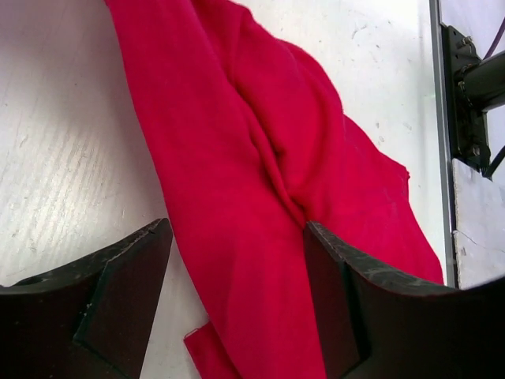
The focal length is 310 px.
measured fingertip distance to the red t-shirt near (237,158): 6.0 centimeters
